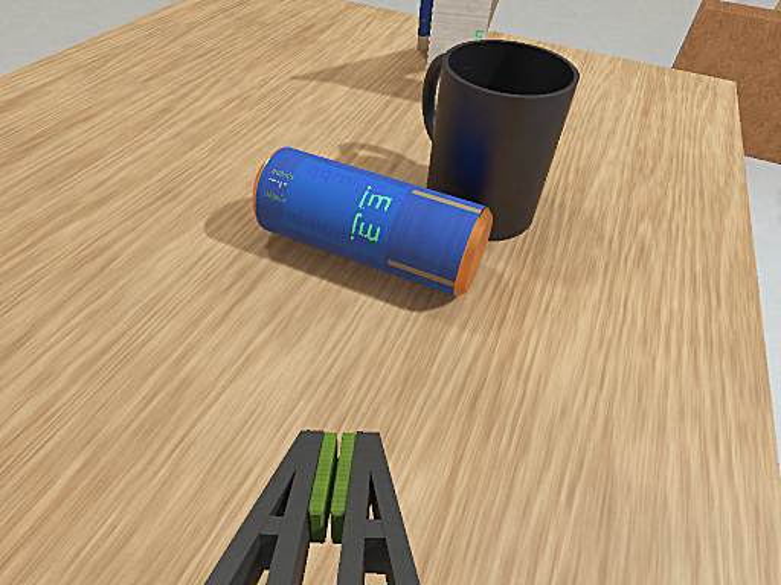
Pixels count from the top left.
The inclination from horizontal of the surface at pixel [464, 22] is 90 deg.
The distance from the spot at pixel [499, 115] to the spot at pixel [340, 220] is 10 cm.
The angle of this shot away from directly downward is 43 deg.
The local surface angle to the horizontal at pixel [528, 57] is 90 deg.
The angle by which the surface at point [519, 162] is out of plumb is 0 deg.
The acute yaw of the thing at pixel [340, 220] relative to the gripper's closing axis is 22 deg.
